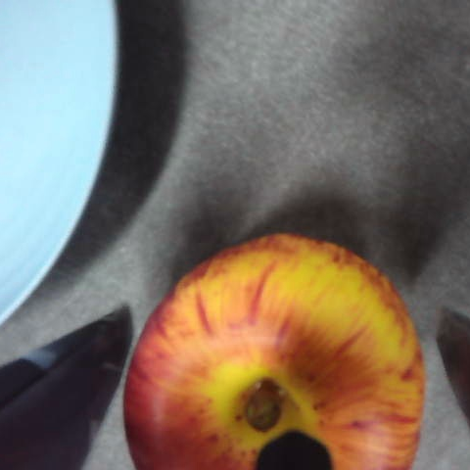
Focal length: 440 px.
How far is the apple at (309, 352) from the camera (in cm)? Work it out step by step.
Real size ≈ 6.0 cm
Edge pixels: (134, 352), (420, 352)
Size in the image = 420 - 134 = 286 px
Distance = focal length × real size / size in the image = 440 × 6.0 / 286 = 9.2 cm
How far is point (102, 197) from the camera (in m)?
0.142
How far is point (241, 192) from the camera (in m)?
0.142
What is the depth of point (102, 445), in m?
0.153
